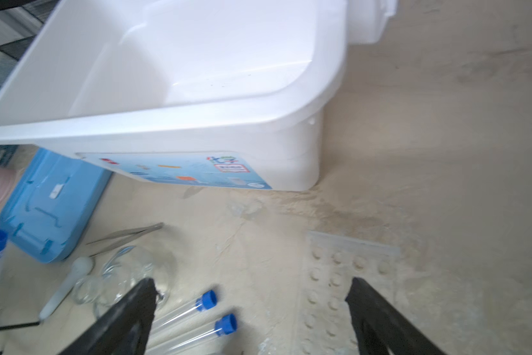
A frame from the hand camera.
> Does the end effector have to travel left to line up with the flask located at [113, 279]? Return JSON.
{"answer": true}
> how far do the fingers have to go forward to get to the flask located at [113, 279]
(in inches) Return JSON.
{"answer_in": 3.5}
